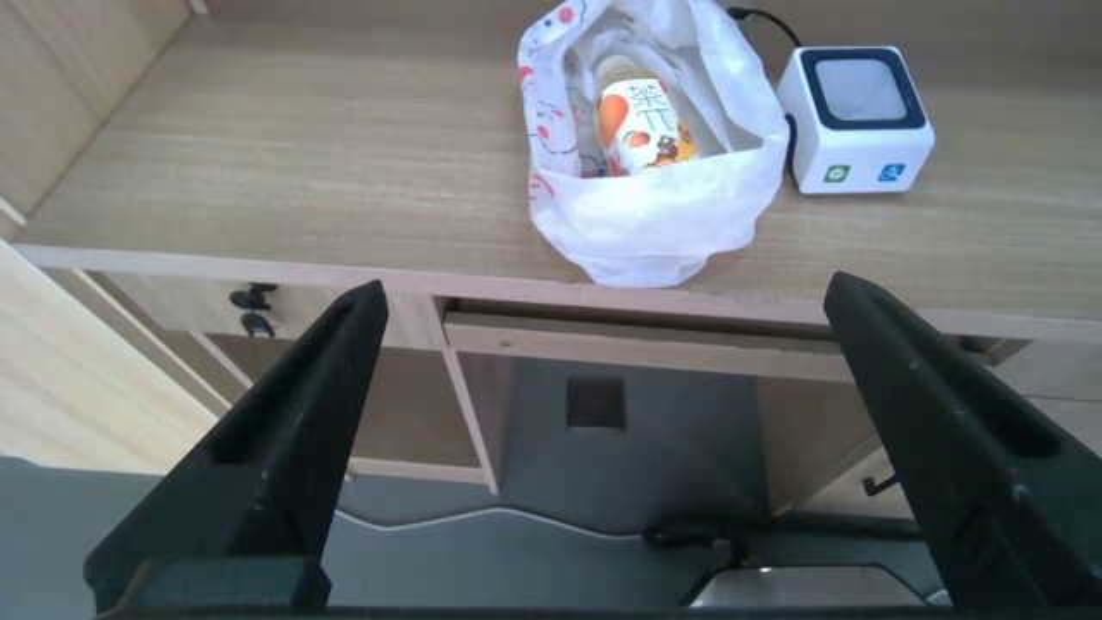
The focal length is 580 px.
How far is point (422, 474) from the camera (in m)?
1.020
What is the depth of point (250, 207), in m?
0.459
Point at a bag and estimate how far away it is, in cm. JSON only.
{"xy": [655, 205], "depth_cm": 35.8}
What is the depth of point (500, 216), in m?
0.455
